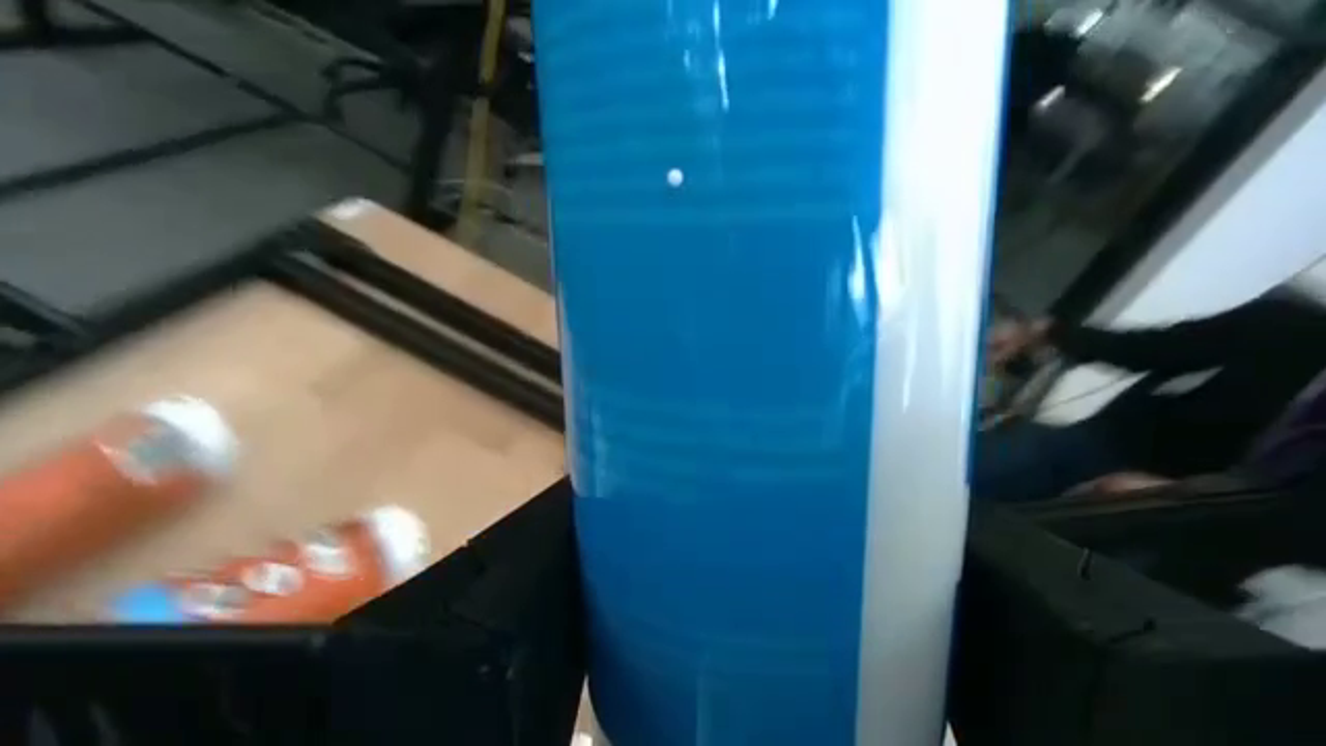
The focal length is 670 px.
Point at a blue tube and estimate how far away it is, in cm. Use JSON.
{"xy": [771, 320], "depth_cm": 6.3}
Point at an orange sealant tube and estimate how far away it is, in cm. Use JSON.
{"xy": [121, 477], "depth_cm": 32.4}
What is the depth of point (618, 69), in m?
0.062
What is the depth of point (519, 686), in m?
0.064
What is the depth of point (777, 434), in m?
0.065
